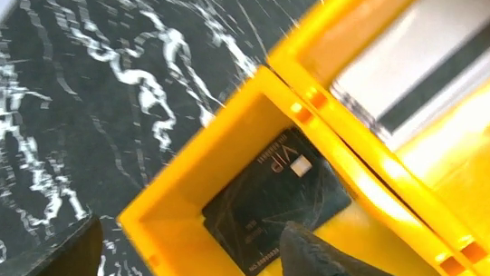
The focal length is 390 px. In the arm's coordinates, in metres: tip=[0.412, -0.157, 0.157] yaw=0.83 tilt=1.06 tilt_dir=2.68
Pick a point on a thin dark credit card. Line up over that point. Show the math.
Thin dark credit card: pixel (284, 190)
Going straight down, the gripper lands at: (273, 228)
Offset right in the image ≈ 0.009 m
Offset up in the image ≈ 0.026 m
Image right, in the arm's axes = (cos(yaw), sin(yaw)) = (cos(0.83), sin(0.83)) = (0.675, 0.738)
Image up, in the arm's axes = (-sin(yaw), cos(yaw)) = (-0.738, 0.675)
Move = offset right × image right + offset up × image up = 0.009 × (0.675, 0.738) + 0.026 × (-0.738, 0.675) = (-0.013, 0.024) m
Goal = tip + move = (0.412, -0.157) + (-0.013, 0.024) = (0.399, -0.133) m
Distance to move = √((-0.013)² + 0.024²) = 0.027 m
Lined up before moving (within 0.02 m)? 0.027 ≥ 0.02, so no
